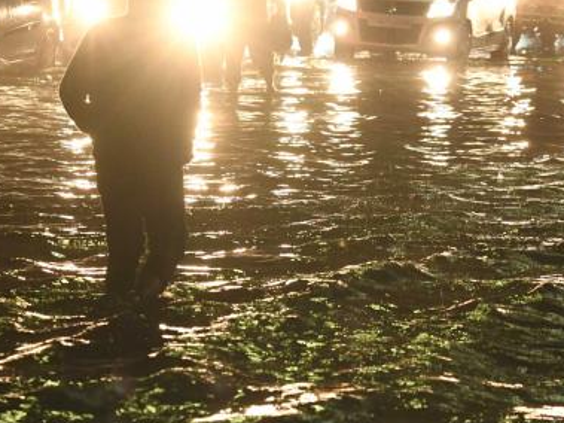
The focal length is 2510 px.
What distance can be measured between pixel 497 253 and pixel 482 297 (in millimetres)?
1684

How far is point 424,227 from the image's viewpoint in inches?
614

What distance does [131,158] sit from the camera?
1228 cm

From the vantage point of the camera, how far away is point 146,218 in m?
12.3

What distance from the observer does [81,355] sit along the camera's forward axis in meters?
10.8

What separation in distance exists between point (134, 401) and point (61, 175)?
27.5 ft

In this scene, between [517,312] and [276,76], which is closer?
[517,312]

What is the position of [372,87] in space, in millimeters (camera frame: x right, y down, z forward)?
(1017, -1390, 28265)

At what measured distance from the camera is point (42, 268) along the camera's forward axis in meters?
13.4

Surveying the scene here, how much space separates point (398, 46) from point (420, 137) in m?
10.8

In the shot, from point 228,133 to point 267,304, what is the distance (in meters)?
9.47

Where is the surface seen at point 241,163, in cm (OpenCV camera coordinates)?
(-31, -37, 1914)

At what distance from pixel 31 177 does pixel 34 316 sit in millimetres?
5980

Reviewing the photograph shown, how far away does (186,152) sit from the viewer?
40.8 ft

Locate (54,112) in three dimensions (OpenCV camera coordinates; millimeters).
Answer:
(-2099, -911, 23233)

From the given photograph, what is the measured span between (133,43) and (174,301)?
4.18 feet

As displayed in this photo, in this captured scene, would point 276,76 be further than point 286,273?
Yes

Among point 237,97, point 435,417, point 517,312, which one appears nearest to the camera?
point 435,417

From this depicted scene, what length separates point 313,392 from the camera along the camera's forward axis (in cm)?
1007

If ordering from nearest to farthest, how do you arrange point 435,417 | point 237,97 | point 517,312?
1. point 435,417
2. point 517,312
3. point 237,97

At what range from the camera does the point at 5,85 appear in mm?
26253

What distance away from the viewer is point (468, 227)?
15.7 m

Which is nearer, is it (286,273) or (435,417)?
(435,417)
